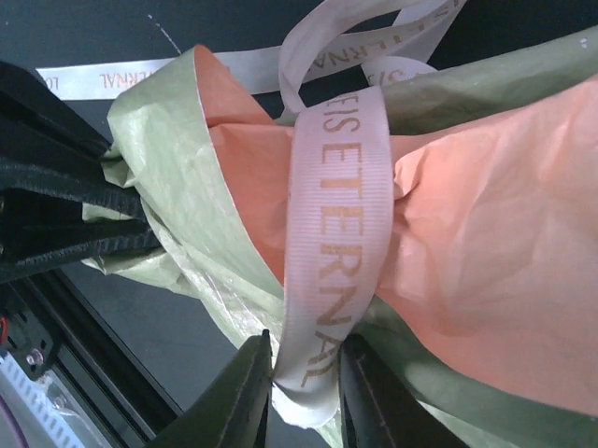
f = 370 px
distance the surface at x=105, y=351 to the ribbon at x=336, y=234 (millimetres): 310
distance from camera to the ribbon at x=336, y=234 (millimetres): 74
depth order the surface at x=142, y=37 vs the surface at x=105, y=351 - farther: surface at x=105, y=351
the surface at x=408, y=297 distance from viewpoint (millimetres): 83
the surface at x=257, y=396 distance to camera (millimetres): 68
